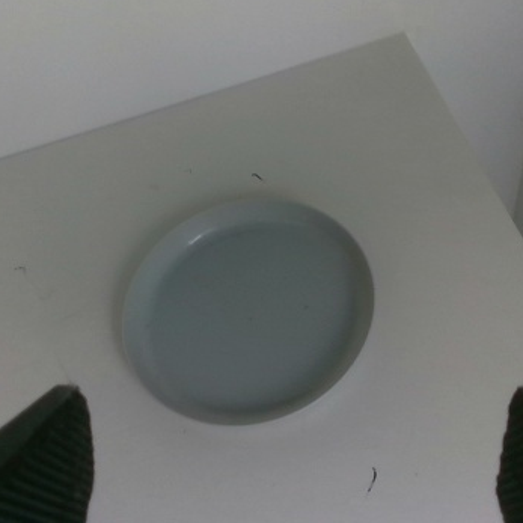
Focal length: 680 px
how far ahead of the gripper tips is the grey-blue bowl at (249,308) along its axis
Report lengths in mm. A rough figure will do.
Around 357mm forward.
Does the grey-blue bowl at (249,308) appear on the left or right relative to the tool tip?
Should be left.
